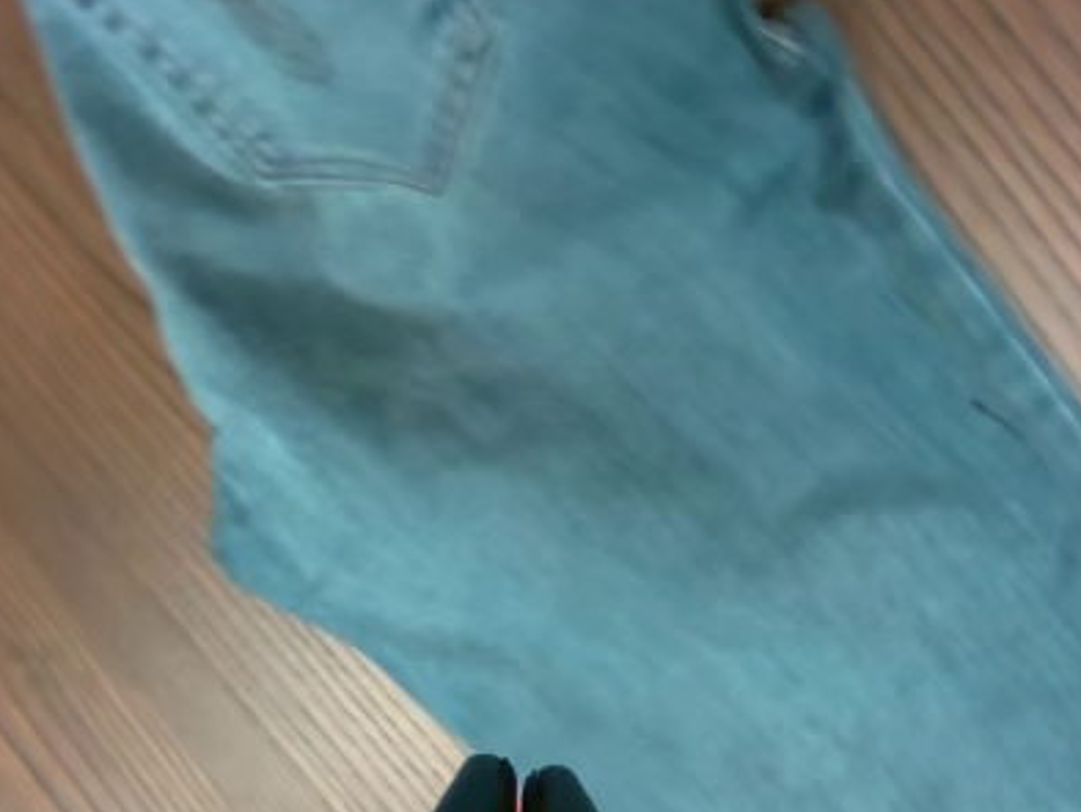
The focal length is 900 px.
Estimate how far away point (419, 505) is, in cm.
31.5
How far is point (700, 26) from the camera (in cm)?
25.8
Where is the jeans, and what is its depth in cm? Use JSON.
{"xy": [669, 466], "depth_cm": 29.3}
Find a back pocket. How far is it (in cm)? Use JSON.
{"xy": [328, 72], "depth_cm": 28.4}
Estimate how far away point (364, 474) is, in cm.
31.6
